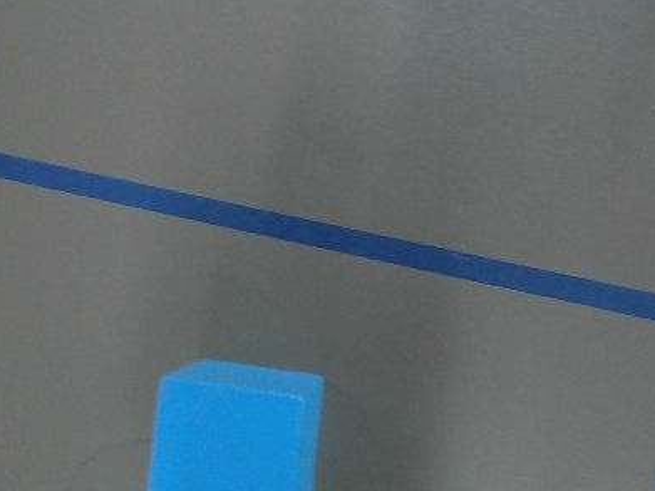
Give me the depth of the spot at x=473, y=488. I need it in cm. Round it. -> 30 centimetres
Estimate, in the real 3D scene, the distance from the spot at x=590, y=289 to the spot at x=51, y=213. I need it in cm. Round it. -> 21 centimetres
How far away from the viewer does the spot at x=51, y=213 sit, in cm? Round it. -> 32 centimetres
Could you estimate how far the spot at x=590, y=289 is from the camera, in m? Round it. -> 0.29 metres
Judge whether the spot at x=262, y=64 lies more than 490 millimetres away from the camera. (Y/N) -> N
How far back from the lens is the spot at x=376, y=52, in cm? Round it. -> 30 centimetres
